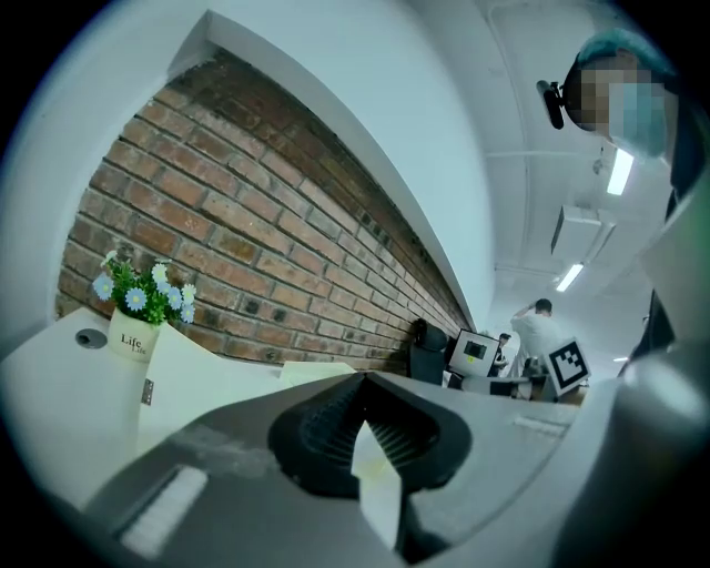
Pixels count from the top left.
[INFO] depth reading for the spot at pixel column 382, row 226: 644 mm
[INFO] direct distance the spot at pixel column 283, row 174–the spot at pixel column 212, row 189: 178 mm
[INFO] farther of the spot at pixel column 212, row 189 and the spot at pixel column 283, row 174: The spot at pixel column 283, row 174
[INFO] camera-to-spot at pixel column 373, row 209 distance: 595 mm
